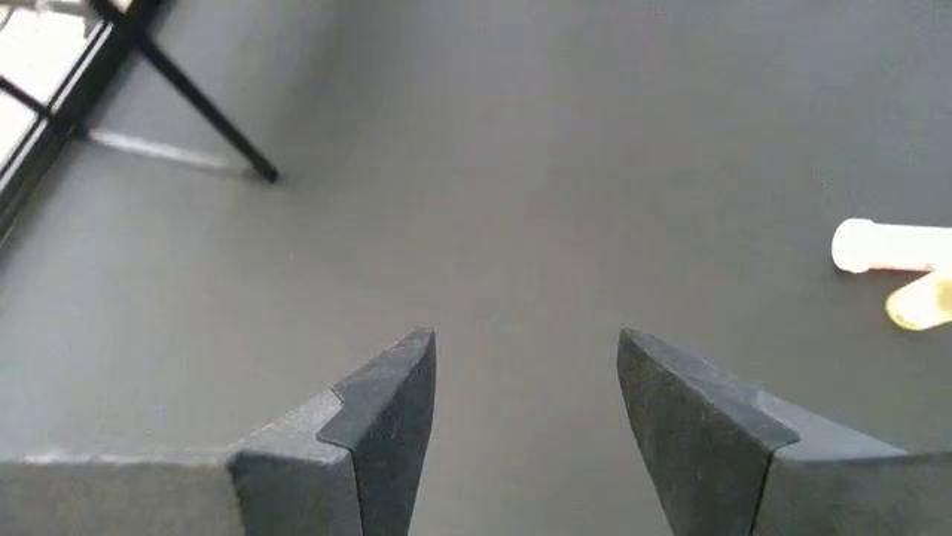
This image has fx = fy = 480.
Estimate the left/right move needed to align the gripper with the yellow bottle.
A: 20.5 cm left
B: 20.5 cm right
B
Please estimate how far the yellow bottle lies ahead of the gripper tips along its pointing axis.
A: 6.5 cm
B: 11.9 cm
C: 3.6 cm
B
